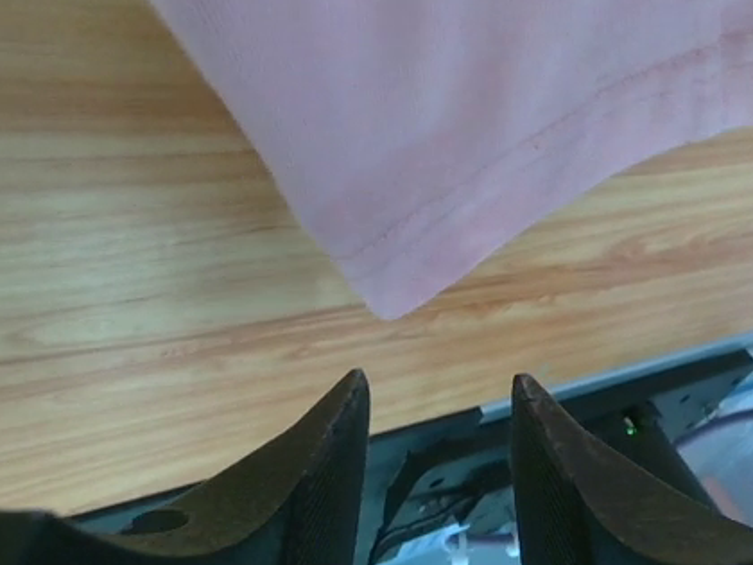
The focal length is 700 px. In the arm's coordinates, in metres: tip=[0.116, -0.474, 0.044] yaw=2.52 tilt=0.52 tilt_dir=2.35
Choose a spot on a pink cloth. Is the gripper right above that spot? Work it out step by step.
Pink cloth: pixel (443, 43)
Going straight down, the gripper lands at: (395, 323)
Offset right in the picture ≈ 0.016 m
Offset up in the picture ≈ 0.063 m
Picture right, in the arm's axes = (cos(yaw), sin(yaw)) = (cos(2.52), sin(2.52)) = (-0.813, 0.582)
Picture up, in the arm's axes = (-sin(yaw), cos(yaw)) = (-0.582, -0.813)
Move = offset right · picture right + offset up · picture up = 0.016 · (-0.813, 0.582) + 0.063 · (-0.582, -0.813) = (-0.050, -0.042) m
New position = tip + move = (0.116, -0.474) + (-0.050, -0.042) = (0.066, -0.516) m
Length of the move = √((-0.050)² + (-0.042)²) = 0.065 m
Lined up (within 0.02 m)? 0.065 ≥ 0.02, so no
